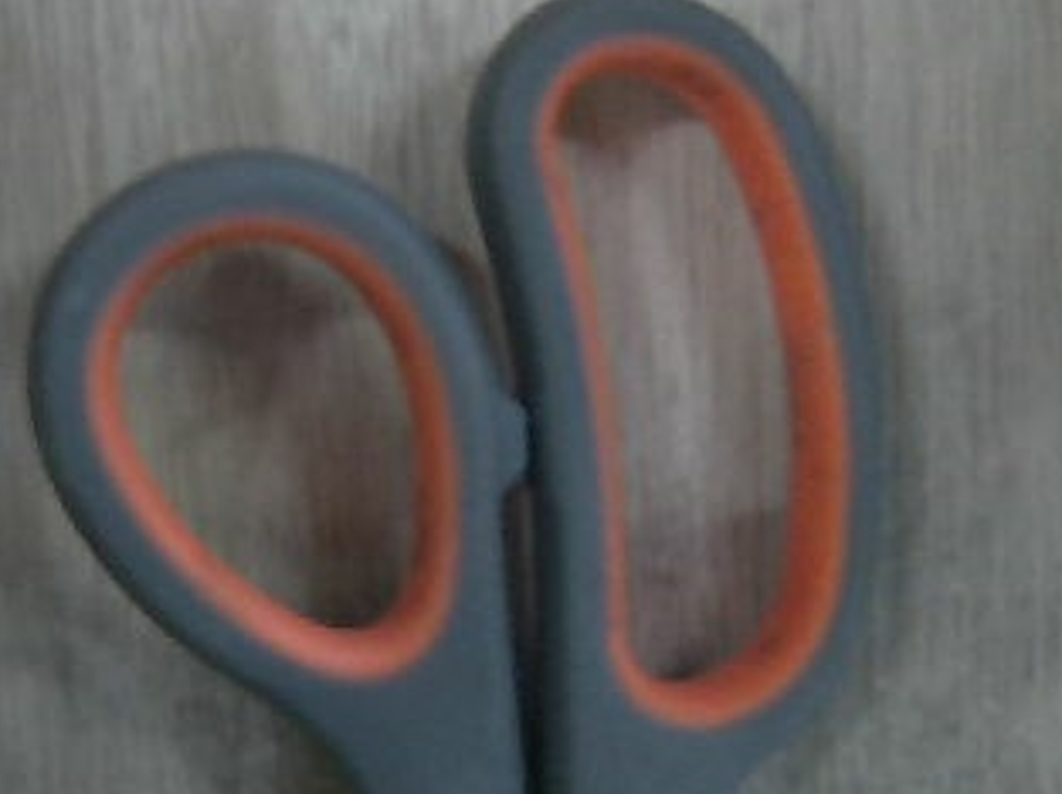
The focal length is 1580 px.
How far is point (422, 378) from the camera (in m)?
0.142
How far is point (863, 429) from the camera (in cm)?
15.3
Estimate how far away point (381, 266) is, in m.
0.139
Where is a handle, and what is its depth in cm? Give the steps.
Position in the image: (646, 751)
Endpoints: (538, 536), (876, 501)
Size in the image = √((876 - 538)² + (536 - 501)²) = 340 px
Physical size ≈ 3.4 cm
Distance = focal length × physical size / size in the image = 1580 × 3.4 / 340 = 15.8 cm
